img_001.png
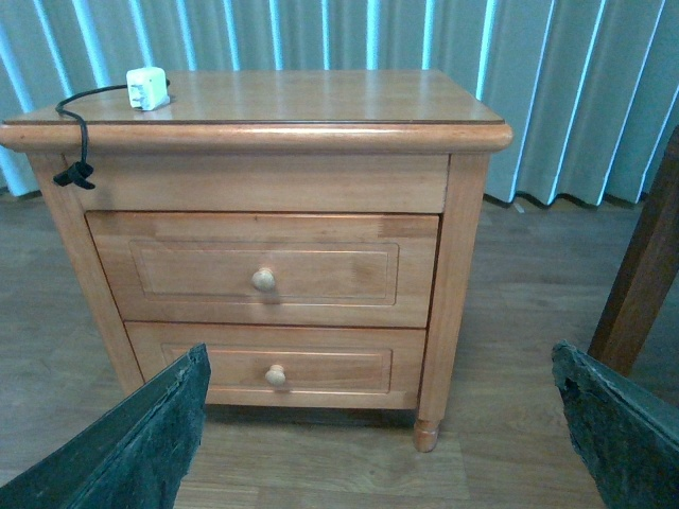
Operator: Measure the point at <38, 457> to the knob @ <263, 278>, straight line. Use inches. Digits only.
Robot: 20.5
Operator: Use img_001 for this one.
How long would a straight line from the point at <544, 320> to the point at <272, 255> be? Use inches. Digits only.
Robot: 27.3
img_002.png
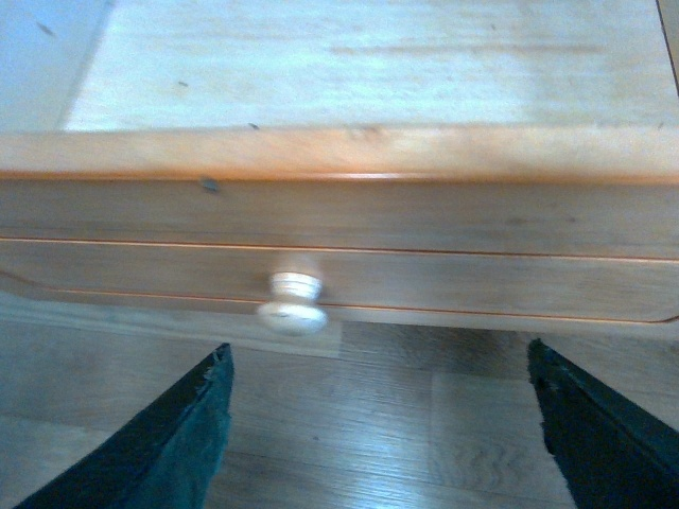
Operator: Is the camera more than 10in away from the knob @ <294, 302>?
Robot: Nope
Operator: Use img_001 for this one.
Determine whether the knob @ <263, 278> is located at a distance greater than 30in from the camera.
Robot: Nope
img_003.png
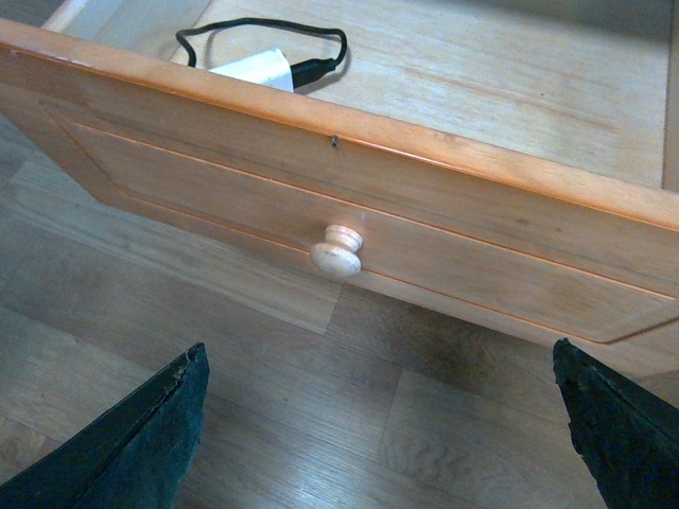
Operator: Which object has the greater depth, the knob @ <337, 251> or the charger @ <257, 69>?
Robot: charger
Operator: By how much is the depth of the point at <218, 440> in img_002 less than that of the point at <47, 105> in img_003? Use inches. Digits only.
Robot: 4.2
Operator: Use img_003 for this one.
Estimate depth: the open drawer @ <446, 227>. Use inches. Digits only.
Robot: 6.7
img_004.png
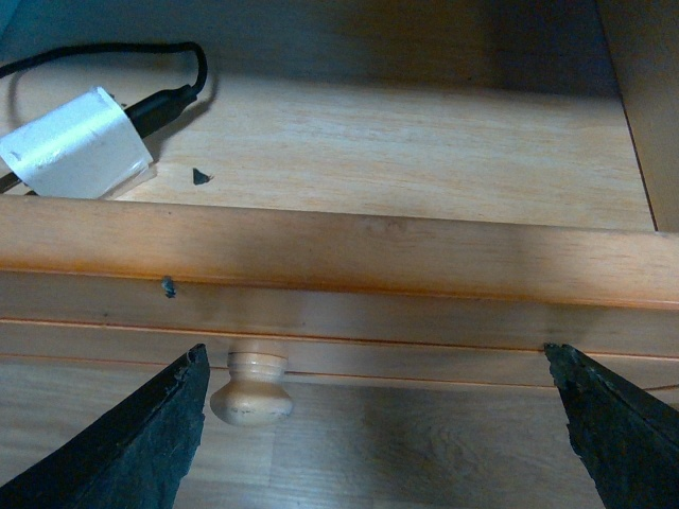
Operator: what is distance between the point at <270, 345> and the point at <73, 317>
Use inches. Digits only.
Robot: 1.8
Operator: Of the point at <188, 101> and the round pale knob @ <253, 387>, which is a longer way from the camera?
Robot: point at <188, 101>
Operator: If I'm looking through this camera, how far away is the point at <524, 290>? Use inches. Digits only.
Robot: 3.1
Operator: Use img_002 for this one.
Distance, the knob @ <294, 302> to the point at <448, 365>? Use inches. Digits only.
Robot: 13.9
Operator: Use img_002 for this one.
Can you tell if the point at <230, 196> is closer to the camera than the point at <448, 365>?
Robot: Yep
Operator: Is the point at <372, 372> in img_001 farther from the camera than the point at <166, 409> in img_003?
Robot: Yep
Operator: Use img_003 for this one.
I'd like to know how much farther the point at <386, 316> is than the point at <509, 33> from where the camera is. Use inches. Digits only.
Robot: 9.0
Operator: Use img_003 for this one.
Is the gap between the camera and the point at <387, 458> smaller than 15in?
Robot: Nope
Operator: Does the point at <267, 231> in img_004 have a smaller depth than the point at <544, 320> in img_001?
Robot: Yep
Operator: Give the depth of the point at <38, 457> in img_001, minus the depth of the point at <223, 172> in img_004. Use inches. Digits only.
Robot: 17.8
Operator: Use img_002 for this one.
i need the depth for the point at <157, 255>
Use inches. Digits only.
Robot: 5.8
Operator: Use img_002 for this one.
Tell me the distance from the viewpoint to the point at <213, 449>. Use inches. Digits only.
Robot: 3.4
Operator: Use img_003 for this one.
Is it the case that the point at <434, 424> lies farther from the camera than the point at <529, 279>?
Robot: Yep
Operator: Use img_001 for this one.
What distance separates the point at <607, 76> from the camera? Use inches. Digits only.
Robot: 47.2
